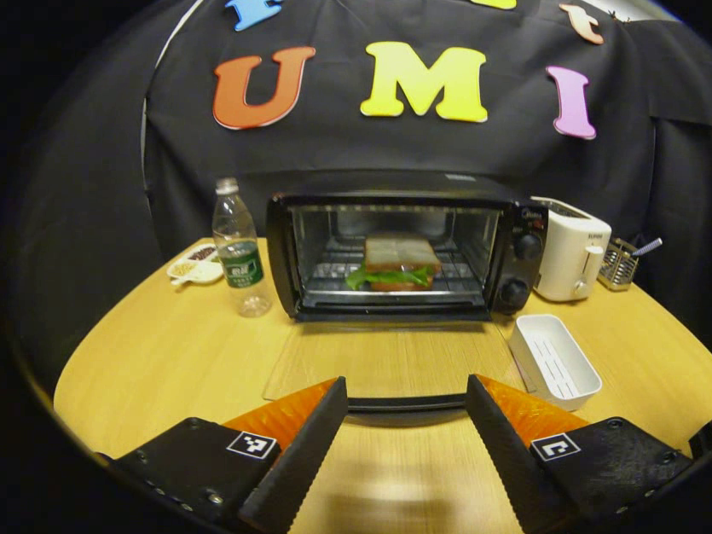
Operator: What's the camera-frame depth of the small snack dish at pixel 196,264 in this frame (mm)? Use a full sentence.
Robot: The estimated depth of the small snack dish at pixel 196,264 from the camera is 494 mm.
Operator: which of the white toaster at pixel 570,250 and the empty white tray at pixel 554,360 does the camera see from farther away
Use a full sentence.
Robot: Between the white toaster at pixel 570,250 and the empty white tray at pixel 554,360, the greater distance from the camera belongs to the white toaster.
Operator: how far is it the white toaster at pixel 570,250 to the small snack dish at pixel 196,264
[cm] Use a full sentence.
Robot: The white toaster at pixel 570,250 and the small snack dish at pixel 196,264 are 66.5 cm apart.
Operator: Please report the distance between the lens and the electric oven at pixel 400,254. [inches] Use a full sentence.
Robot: Along the camera's viewing axis, the electric oven at pixel 400,254 is 13.5 in out.
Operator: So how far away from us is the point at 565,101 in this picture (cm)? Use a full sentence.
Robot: The z-distance from the camera to the point at 565,101 is 44.7 cm.
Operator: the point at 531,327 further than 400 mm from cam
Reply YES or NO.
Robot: NO
